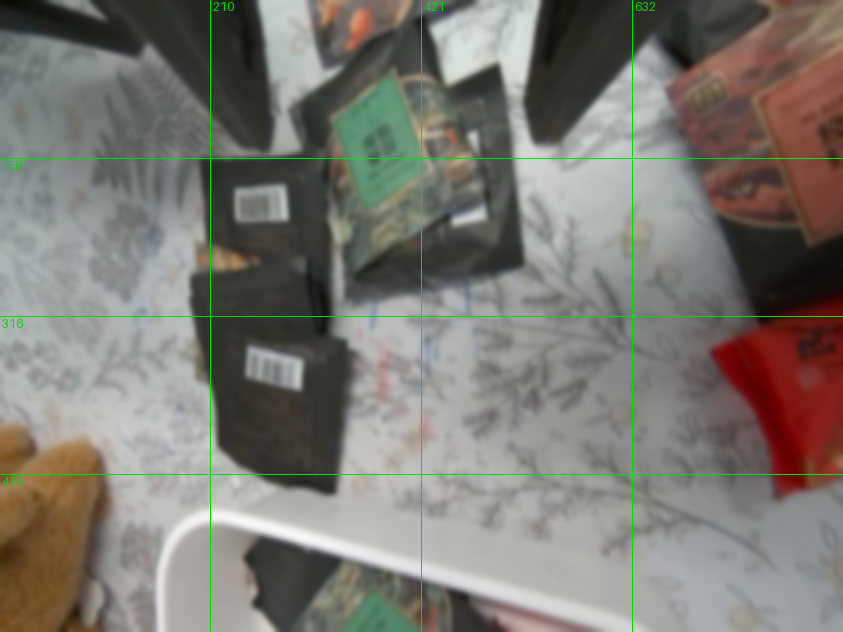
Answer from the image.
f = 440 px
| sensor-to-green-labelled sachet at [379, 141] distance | 8 inches |
